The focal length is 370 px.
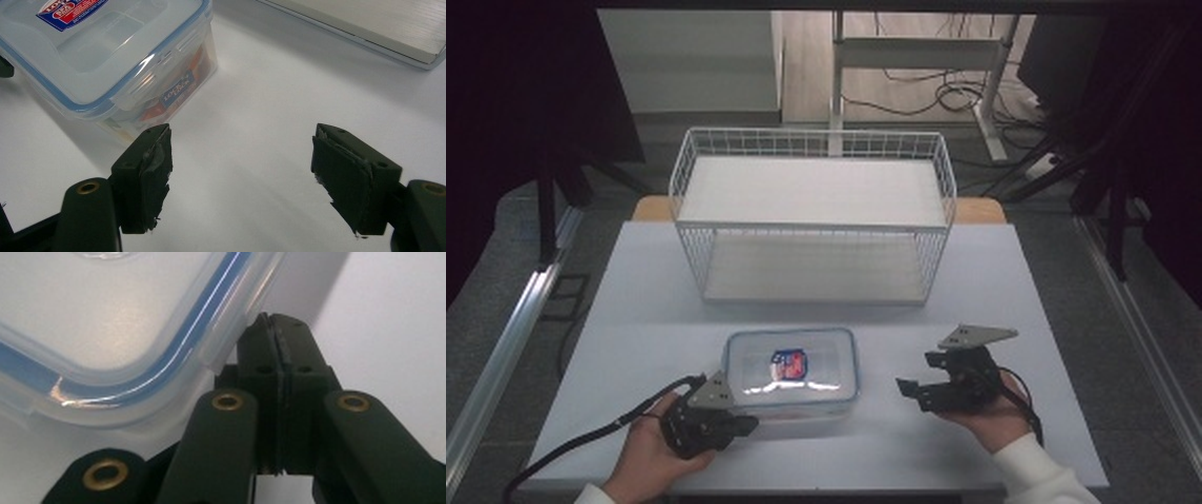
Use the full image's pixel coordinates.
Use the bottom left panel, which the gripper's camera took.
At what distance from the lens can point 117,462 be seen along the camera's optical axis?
0.065 metres

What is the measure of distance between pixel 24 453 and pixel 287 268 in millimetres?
118

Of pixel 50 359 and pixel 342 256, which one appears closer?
pixel 50 359

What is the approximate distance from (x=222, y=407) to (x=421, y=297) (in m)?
0.119

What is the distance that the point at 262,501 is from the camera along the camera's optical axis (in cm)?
12.4

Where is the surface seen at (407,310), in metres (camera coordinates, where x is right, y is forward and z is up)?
(0.077, 0.149, 0.028)

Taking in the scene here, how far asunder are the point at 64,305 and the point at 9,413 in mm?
43

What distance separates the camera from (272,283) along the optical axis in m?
0.145

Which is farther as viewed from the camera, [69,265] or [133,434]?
[69,265]

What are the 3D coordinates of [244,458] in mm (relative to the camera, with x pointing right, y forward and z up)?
(4, 63, -13)

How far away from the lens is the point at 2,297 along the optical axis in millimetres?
140

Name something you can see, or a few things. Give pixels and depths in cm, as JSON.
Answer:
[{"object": "box", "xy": [138, 278], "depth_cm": 14.6}]

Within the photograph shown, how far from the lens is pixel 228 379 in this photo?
94mm

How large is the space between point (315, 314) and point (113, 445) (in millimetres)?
89

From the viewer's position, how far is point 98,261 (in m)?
0.148

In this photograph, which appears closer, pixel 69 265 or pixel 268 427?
pixel 268 427

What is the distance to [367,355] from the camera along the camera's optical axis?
5.61 inches

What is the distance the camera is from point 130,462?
65 mm
